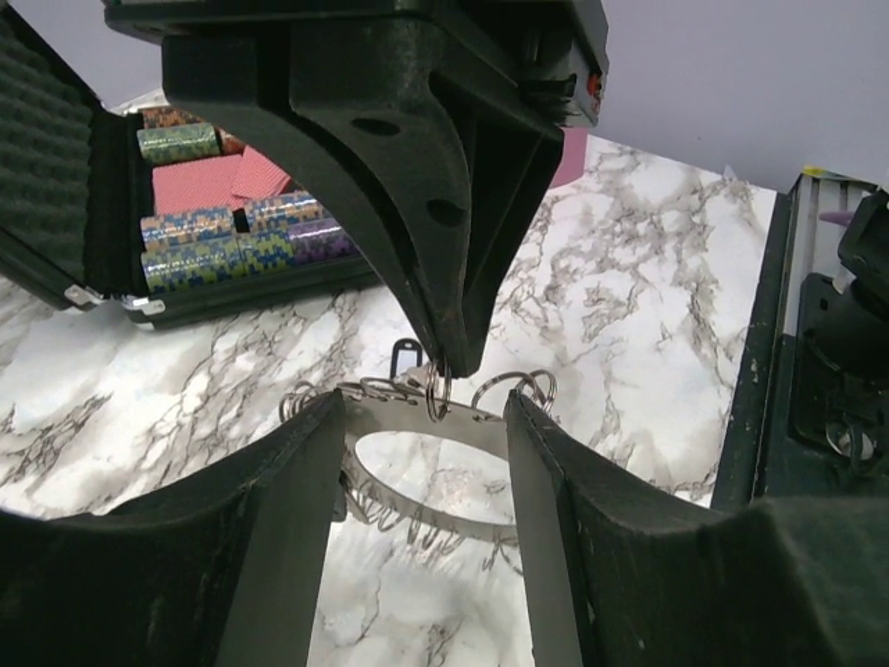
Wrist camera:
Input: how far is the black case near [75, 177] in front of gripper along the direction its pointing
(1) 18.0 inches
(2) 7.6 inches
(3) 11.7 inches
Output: (3)
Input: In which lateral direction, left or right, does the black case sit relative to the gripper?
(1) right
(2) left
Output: (2)
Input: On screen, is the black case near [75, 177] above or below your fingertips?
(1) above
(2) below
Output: (1)
